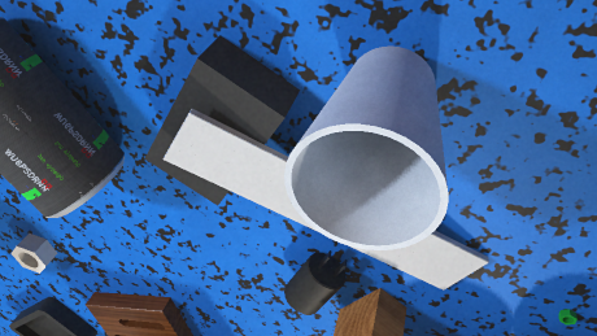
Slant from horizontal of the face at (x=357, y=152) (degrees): 83°
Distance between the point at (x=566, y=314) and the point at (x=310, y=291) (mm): 172 mm
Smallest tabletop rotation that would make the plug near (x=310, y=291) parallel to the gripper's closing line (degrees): 63°
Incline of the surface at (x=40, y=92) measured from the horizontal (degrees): 89°
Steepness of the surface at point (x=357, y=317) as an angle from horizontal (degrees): 90°
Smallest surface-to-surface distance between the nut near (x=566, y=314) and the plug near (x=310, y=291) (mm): 145 mm
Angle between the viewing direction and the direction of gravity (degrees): 43°
